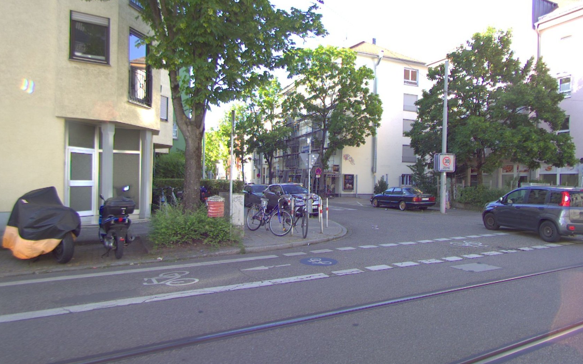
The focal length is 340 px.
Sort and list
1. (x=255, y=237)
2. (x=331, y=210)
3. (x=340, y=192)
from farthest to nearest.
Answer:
(x=340, y=192)
(x=331, y=210)
(x=255, y=237)

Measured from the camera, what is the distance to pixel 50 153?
907cm

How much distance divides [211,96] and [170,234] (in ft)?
9.91

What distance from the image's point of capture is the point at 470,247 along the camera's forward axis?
8258 mm

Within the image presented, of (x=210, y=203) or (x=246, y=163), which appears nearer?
(x=210, y=203)

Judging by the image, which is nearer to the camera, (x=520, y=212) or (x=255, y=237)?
(x=255, y=237)

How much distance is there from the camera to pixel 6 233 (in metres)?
6.32

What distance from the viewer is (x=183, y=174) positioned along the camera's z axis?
811 cm

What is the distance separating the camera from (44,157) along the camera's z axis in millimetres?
9003

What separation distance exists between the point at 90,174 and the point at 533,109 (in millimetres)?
25956

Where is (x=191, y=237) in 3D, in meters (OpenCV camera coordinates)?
(-2.23, 1.18, 7.64)

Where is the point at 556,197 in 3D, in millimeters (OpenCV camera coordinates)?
(7251, 406, 9518)

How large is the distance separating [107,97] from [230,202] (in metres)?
4.57

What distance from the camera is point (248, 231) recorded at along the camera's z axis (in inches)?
368

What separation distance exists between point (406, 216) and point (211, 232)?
988cm

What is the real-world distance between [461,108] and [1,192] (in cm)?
2868

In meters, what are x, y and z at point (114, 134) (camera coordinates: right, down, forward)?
(-6.18, -1.61, 11.97)

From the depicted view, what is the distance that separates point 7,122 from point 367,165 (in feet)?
104

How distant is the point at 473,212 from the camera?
18.1 metres

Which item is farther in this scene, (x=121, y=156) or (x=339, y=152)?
(x=339, y=152)

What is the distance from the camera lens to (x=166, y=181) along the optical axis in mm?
14106

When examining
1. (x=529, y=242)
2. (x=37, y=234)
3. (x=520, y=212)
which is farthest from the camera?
(x=520, y=212)

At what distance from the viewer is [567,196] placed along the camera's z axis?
9232mm
